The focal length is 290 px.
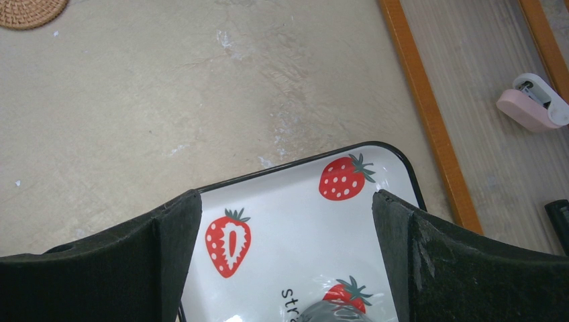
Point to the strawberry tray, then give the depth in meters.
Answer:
[295,174], 0.307 meters

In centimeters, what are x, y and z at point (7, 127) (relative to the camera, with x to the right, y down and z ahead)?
(-29.4, -4.0, 29.9)

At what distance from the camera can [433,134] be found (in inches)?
12.07

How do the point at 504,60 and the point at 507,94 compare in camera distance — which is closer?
the point at 507,94

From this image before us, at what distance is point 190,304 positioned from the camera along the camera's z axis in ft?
0.927

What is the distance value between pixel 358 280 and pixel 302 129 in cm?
16.9

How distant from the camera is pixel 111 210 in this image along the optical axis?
296 mm

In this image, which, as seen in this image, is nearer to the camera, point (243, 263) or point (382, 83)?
point (243, 263)

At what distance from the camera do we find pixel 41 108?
30.4cm

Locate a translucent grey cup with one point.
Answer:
[335, 314]

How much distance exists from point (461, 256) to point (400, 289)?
0.156 ft

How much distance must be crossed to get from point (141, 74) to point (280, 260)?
25.1cm

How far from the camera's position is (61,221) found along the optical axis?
0.954ft

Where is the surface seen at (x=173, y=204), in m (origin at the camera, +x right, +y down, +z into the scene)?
(-0.048, 0.016, 0.120)

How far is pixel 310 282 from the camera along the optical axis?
29.8 centimetres

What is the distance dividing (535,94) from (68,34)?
0.512 meters

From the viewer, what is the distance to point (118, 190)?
0.980 feet

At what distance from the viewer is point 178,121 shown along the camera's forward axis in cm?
31.3

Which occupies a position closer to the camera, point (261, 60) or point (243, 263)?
point (243, 263)
